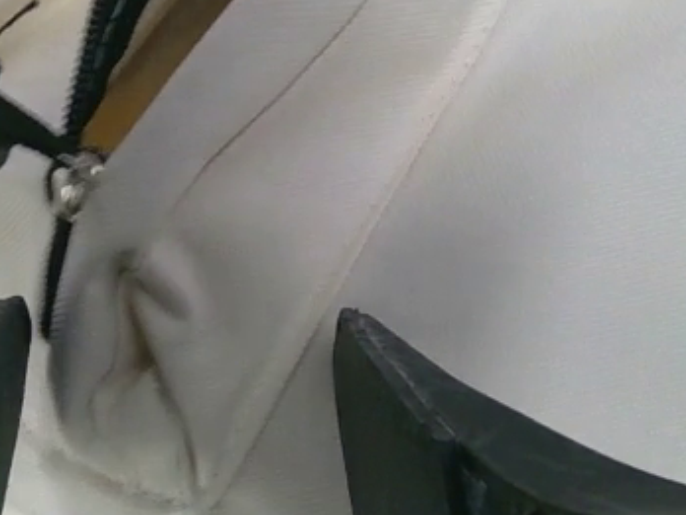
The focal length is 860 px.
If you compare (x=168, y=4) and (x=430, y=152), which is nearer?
(x=168, y=4)

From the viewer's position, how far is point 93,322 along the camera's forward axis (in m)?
0.142

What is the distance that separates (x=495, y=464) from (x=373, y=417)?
35 millimetres

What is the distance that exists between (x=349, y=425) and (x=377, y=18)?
76mm

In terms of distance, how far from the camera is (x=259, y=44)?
147 millimetres

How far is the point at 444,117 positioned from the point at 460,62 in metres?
0.011

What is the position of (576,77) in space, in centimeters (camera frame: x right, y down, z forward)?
(4.5, -3.6, 17.9)

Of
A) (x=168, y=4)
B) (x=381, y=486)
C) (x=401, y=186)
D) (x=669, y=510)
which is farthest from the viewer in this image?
(x=401, y=186)

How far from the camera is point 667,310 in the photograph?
174mm

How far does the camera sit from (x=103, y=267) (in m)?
0.139

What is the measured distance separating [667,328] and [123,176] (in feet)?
0.349

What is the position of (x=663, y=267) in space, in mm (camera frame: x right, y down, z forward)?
(59, 2, 175)

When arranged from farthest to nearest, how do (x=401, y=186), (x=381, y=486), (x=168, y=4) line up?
(x=401, y=186)
(x=168, y=4)
(x=381, y=486)

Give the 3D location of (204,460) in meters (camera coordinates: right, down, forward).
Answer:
(-0.026, 0.037, 0.155)

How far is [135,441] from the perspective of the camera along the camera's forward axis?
0.152 m

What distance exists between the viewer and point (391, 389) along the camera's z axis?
0.358ft

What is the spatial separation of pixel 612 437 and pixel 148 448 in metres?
0.087

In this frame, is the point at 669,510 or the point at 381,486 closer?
the point at 669,510

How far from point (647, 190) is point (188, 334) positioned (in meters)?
0.093

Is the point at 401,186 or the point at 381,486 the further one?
the point at 401,186

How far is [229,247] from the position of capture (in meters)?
0.155

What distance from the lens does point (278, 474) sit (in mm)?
171

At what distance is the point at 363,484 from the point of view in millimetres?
126
